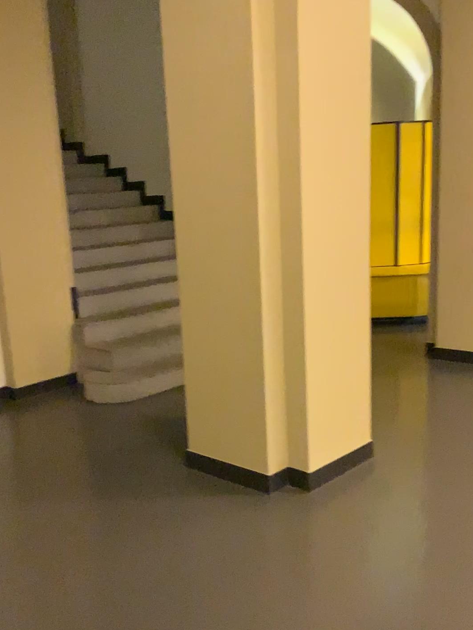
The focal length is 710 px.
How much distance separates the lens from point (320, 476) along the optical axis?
3.42 m

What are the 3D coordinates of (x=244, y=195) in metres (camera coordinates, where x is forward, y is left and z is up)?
(3.14, -0.03, 0.52)

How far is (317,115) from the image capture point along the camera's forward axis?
3.18 metres

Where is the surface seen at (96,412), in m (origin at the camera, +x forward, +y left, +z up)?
(4.63, 0.92, -0.64)

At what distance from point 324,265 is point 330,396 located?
0.63m

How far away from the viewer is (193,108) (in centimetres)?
321

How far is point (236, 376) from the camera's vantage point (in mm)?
3314

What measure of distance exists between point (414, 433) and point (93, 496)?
71.7 inches

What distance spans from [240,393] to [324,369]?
412 millimetres

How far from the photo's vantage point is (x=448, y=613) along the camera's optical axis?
2.32m

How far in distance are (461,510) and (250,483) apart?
37.6 inches

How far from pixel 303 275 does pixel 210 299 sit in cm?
45

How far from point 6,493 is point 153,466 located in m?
0.74

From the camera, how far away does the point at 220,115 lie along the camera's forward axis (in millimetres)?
3112

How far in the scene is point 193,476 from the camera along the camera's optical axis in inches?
139

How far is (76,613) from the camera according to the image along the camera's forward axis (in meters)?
2.37

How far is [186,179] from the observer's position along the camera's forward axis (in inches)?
130

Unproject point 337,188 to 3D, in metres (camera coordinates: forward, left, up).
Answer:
(3.30, -0.46, 0.58)
